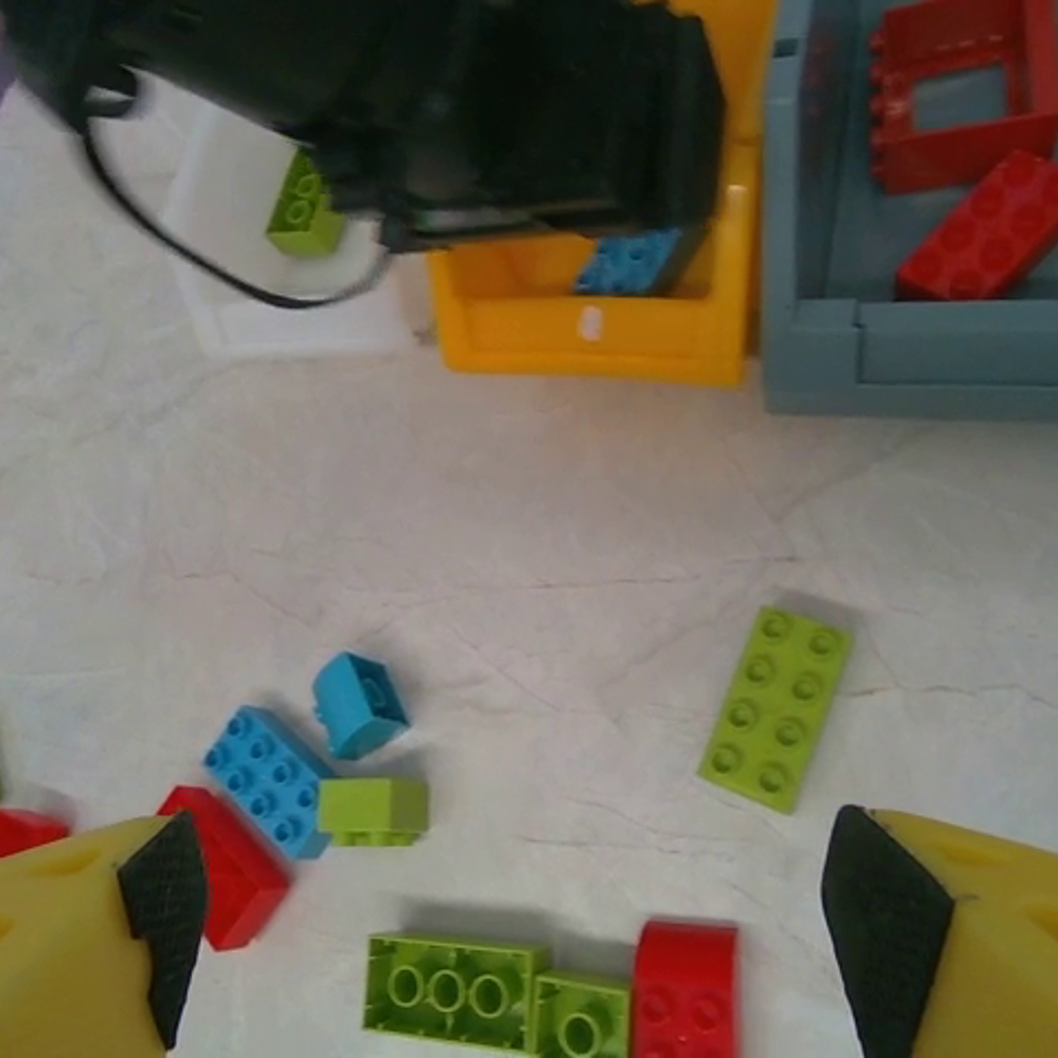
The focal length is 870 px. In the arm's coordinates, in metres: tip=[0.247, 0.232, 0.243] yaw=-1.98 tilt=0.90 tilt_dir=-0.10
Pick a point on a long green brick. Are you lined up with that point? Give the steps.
Long green brick: at (444, 990)
Spot straight below the gripper: (758, 874)
Gap right in the image ≈ -0.109 m
Gap up in the image ≈ -0.037 m
Image right, in the arm's axes = (cos(yaw), sin(yaw)) = (cos(-1.98), sin(-1.98)) = (-0.398, -0.917)
Image up, in the arm's axes = (-sin(yaw), cos(yaw)) = (0.917, -0.398)
Move = gap right · image right + gap up · image up = -0.109 · (-0.398, -0.917) + (-0.037) · (0.917, -0.398) = (0.009, 0.115) m
Goal = tip + move = (0.247, 0.232) + (0.009, 0.115) = (0.256, 0.347) m
Length of the move = √(0.009² + 0.115²) = 0.115 m
Lined up (within 0.02 m)? 0.115 ≥ 0.02, so no
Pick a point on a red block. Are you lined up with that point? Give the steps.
Red block: at (247, 880)
Spot straight below the gripper: (758, 874)
Gap right in the image ≈ -0.193 m
Gap up in the image ≈ -0.001 m
Image right, in the arm's axes = (cos(yaw), sin(yaw)) = (cos(-1.98), sin(-1.98)) = (-0.398, -0.917)
Image up, in the arm's axes = (-sin(yaw), cos(yaw)) = (0.917, -0.398)
Move = gap right · image right + gap up · image up = -0.193 · (-0.398, -0.917) + (-0.001) · (0.917, -0.398) = (0.076, 0.177) m
Goal = tip + move = (0.247, 0.232) + (0.076, 0.177) = (0.323, 0.409) m
Length of the move = √(0.076² + 0.177²) = 0.193 m
Lined up (within 0.02 m)? 0.193 ≥ 0.02, so no
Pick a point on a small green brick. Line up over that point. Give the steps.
Small green brick: at (776, 706)
Spot straight below the gripper: (758, 874)
Gap right in the image ≈ 0.014 m
Gap up in the image ≈ 0.052 m
Image right, in the arm's axes = (cos(yaw), sin(yaw)) = (cos(-1.98), sin(-1.98)) = (-0.398, -0.917)
Image up, in the arm's axes = (-sin(yaw), cos(yaw)) = (0.917, -0.398)
Move = gap right · image right + gap up · image up = 0.014 · (-0.398, -0.917) + 0.052 · (0.917, -0.398) = (0.042, -0.034) m
Goal = tip + move = (0.247, 0.232) + (0.042, -0.034) = (0.289, 0.198) m
Length of the move = √(0.042² + (-0.034)²) = 0.054 m
Lined up to begin with (within 0.02 m)? 0.054 ≥ 0.02, so no
